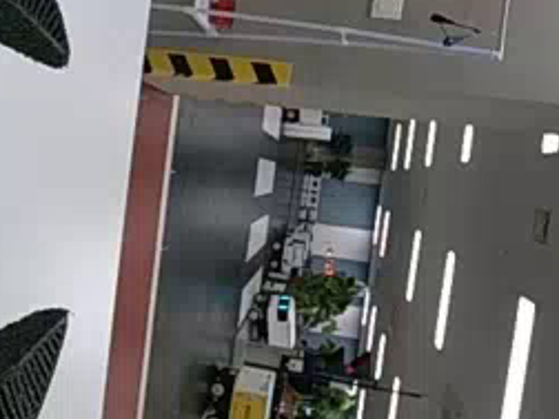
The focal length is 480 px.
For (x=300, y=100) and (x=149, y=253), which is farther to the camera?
(x=149, y=253)

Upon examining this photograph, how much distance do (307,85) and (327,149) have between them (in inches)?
438.13

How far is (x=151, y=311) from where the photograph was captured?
3200 millimetres

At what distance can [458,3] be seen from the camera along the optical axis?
191.0cm

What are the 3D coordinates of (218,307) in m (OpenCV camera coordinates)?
(-0.676, 1.063, 5.287)

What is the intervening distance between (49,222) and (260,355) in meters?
6.548

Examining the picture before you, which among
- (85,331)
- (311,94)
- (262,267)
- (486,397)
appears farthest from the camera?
(262,267)

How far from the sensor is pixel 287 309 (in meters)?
7.457

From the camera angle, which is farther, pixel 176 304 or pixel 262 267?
pixel 262 267

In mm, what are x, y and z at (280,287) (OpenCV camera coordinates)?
(4, 1454, 9147)

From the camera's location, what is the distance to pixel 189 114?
3422mm

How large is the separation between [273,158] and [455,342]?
4.046 m

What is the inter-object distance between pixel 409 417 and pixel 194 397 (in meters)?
4.235

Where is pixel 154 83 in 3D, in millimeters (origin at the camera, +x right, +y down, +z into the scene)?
(-652, -656, 2436)

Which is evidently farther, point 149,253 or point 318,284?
point 318,284

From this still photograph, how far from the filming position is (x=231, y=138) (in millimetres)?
4847

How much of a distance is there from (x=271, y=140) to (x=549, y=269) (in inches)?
191.68

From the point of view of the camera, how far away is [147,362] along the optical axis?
3.254 meters

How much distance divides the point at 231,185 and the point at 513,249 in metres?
2.776

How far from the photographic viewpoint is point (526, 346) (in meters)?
3.806

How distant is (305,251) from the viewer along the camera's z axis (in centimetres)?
997.0

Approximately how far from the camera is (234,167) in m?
5.103

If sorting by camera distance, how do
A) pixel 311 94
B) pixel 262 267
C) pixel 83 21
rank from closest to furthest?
pixel 83 21, pixel 311 94, pixel 262 267
